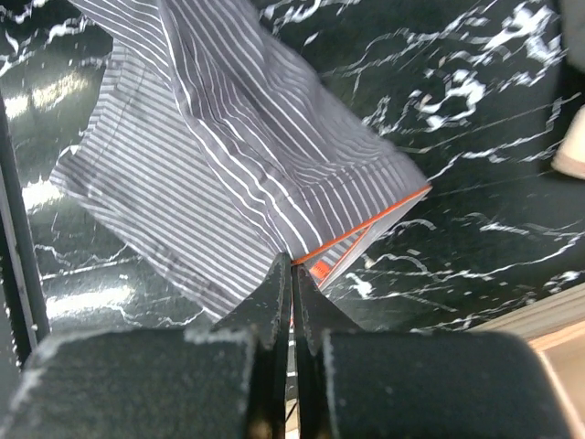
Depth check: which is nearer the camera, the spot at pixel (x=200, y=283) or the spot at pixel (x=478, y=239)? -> the spot at pixel (x=478, y=239)
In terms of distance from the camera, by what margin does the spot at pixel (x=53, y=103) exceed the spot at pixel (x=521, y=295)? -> 82mm
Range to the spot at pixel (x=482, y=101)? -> 235mm
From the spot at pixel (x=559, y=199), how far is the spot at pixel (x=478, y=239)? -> 54mm
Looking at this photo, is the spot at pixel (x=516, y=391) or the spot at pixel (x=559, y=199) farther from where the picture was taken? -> the spot at pixel (x=559, y=199)
